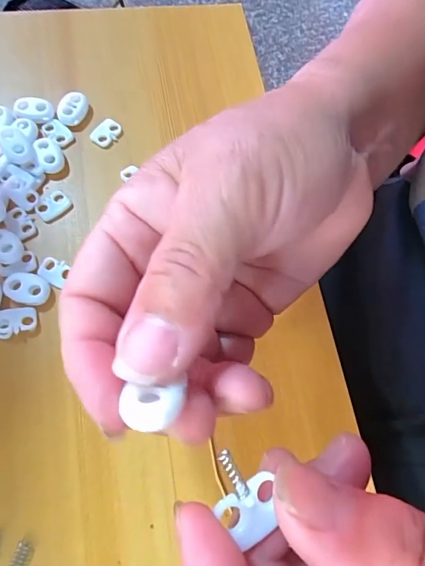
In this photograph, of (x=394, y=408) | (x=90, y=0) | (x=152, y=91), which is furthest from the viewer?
(x=90, y=0)

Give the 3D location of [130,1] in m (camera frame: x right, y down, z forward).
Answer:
(-0.217, -0.744, 1.045)

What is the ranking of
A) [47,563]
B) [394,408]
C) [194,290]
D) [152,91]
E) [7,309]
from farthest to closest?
[152,91], [394,408], [7,309], [47,563], [194,290]

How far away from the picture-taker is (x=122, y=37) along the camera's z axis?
26.7 centimetres

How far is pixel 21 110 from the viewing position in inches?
9.05

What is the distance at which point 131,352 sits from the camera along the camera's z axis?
0.095 meters

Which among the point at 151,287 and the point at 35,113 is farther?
the point at 35,113

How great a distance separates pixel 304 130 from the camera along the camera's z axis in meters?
0.112

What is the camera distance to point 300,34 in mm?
1025

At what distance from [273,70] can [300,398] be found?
3.201ft

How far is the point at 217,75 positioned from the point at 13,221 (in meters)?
0.161

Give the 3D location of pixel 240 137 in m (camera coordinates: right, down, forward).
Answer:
(0.008, -0.040, 0.109)

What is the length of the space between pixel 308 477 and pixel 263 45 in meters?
1.133

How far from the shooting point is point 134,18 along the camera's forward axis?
26.9cm

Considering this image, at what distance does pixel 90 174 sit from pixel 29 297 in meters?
0.079

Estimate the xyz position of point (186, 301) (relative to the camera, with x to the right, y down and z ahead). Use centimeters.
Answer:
(-0.6, 0.5, 9.6)

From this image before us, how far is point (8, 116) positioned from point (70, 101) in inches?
1.42

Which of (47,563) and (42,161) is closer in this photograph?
(47,563)

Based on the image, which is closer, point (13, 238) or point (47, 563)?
point (47, 563)

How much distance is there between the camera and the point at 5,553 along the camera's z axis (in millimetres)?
164

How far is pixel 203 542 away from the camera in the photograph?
3.18 inches

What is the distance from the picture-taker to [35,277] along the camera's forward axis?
0.656 ft

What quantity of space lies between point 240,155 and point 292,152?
0.050 feet
